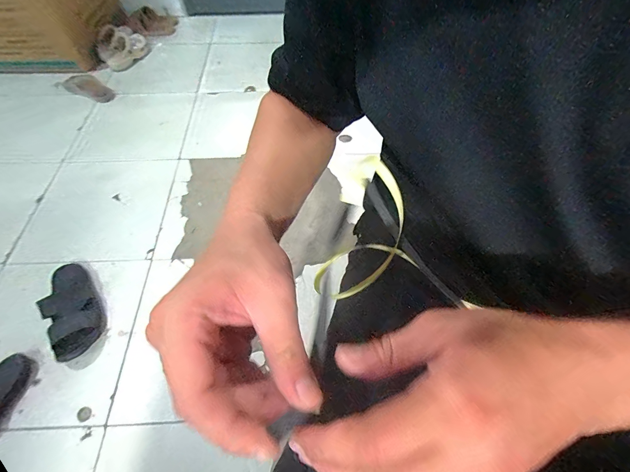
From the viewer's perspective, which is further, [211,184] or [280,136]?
[211,184]

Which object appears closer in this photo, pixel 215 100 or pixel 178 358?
pixel 178 358

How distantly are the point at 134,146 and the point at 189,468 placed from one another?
3.276 ft

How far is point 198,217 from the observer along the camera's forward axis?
3.103ft

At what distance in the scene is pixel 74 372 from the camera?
71.4 centimetres

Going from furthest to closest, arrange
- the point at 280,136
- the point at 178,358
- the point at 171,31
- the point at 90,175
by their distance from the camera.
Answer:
the point at 171,31 → the point at 90,175 → the point at 280,136 → the point at 178,358

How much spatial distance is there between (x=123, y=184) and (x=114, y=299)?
41.9 cm

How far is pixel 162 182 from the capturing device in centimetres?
104.7

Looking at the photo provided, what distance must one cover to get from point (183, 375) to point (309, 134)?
25.3cm

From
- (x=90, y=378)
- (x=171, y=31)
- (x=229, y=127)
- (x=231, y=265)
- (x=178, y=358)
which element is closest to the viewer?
(x=178, y=358)

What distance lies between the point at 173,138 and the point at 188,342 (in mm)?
1244

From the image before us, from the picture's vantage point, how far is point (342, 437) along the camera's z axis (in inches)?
5.66

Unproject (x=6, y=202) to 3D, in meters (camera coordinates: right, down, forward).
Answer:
(-1.092, -0.117, 1.108)

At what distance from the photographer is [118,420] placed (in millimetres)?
658

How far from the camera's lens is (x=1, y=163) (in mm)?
1068

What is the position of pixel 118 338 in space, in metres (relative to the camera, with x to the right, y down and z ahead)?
(-0.474, 0.247, 0.755)

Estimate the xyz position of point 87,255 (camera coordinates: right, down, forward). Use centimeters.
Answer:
(-63.2, 5.3, 86.8)

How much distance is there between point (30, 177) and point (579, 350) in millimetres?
1522

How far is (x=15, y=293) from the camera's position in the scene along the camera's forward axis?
0.802 metres

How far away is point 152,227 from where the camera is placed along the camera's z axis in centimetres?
92.6

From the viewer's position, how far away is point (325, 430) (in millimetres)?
151

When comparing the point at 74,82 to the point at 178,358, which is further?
the point at 74,82

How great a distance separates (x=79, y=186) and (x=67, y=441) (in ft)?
2.287
